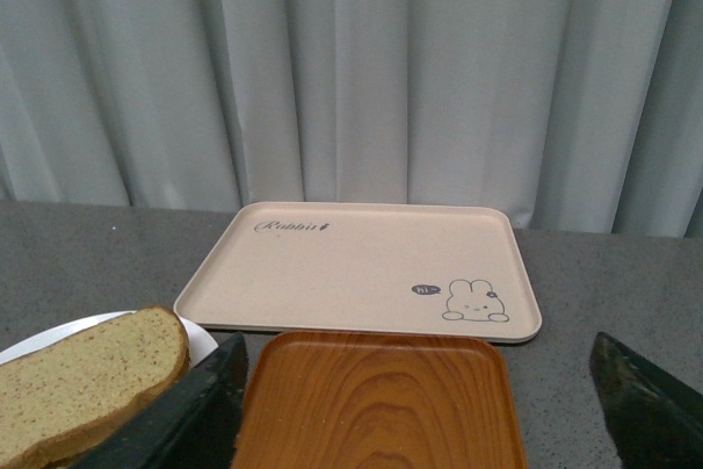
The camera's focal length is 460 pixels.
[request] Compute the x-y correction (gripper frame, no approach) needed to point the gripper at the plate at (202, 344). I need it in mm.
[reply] 156 millimetres left / 210 millimetres down
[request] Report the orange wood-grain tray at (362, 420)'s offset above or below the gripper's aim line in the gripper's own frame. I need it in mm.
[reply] 242 millimetres down
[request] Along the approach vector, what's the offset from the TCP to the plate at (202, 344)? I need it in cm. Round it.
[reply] 23 centimetres
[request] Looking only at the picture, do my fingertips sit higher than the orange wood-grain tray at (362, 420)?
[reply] yep
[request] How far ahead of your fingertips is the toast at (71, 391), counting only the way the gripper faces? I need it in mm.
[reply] 143 millimetres
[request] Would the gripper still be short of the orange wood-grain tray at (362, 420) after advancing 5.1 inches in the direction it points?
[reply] yep
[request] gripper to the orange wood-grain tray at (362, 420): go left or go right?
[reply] left
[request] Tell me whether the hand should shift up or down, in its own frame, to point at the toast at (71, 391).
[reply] down
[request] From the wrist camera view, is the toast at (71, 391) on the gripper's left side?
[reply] yep
